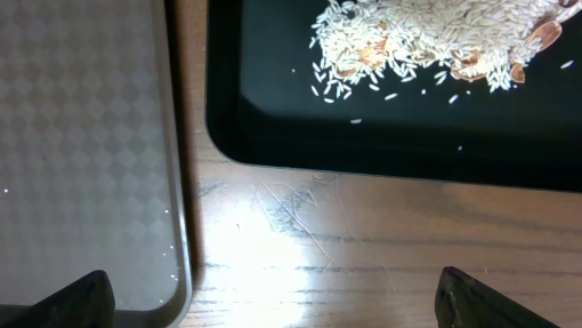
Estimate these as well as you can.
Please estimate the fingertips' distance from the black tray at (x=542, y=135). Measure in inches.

Right now, the black tray at (x=542, y=135) is 8.3 inches from the gripper tips.

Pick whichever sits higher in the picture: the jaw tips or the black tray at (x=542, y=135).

In the picture, the black tray at (x=542, y=135) appears higher than the jaw tips.

